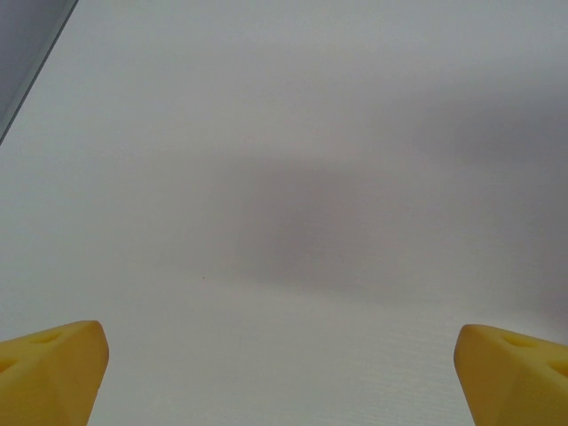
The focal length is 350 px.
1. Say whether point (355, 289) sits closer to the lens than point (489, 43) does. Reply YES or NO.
YES
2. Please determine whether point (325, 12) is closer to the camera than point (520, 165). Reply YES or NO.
NO
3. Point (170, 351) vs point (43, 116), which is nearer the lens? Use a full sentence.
Of the two, point (170, 351) and point (43, 116), the one nearest the camera is point (170, 351).
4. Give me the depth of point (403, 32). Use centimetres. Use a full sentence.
Measured from the camera, point (403, 32) is 29.7 cm away.
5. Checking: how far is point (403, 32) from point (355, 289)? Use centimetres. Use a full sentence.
The 3D distance between point (403, 32) and point (355, 289) comes to 22.4 cm.
